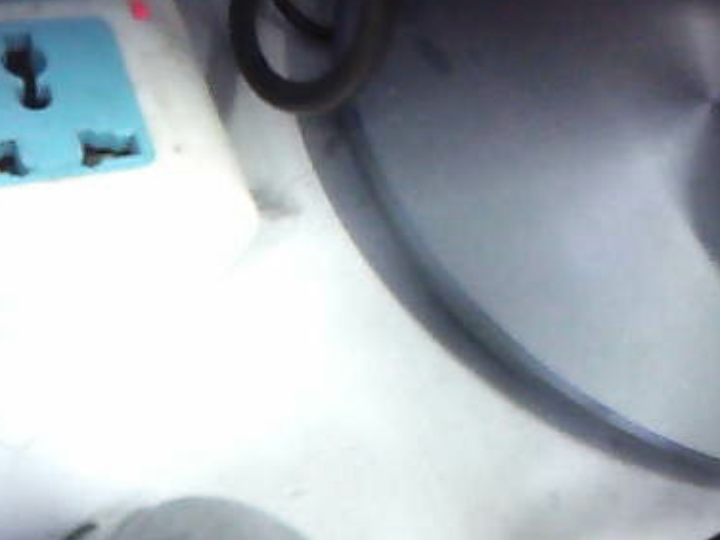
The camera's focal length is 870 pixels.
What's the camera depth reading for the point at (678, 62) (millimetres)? 238 mm or so.
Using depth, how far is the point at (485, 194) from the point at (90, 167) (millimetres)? Estimated: 89 mm.
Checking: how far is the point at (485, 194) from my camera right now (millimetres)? Roughly 196 mm.
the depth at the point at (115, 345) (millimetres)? That's 166 mm.
